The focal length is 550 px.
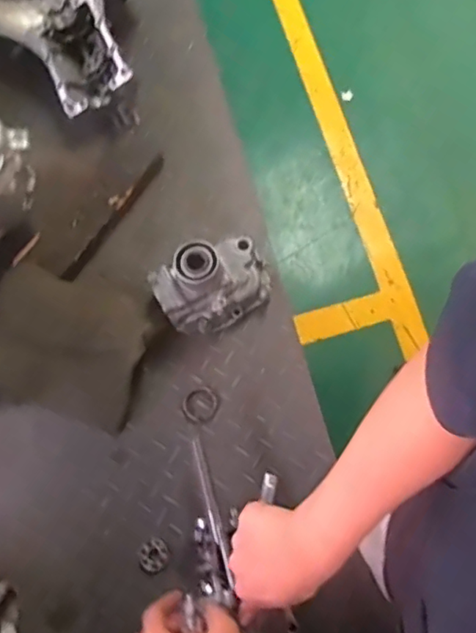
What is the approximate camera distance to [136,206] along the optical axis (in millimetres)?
919

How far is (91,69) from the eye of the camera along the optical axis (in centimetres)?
95.0

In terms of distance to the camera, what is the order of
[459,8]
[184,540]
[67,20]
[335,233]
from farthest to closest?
[459,8], [335,233], [67,20], [184,540]

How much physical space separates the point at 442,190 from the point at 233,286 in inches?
44.89

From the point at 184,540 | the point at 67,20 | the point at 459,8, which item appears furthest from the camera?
the point at 459,8

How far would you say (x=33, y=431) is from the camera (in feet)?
2.75

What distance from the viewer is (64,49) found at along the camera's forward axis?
932 mm

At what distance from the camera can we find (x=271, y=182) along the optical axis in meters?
1.69

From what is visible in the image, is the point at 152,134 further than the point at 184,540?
Yes

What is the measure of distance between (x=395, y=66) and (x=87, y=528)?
1659mm

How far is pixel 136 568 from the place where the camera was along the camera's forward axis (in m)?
0.79

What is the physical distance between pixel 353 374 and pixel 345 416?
0.12 meters

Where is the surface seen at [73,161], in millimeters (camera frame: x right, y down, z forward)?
(-282, -269, 931)

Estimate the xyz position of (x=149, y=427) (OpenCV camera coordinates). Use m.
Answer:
(-0.131, 0.162, 0.846)

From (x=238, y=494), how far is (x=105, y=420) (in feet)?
0.73

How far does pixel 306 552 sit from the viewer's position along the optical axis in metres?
0.54

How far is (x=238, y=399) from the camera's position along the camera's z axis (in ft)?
2.80

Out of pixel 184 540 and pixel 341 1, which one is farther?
pixel 341 1

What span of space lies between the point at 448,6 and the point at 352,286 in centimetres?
106.5

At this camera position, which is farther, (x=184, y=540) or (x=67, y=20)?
(x=67, y=20)

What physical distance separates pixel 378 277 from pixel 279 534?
3.699 ft

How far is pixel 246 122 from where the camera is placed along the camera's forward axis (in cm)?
168.8

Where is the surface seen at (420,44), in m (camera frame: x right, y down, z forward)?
(0.618, -0.925, 1.768)
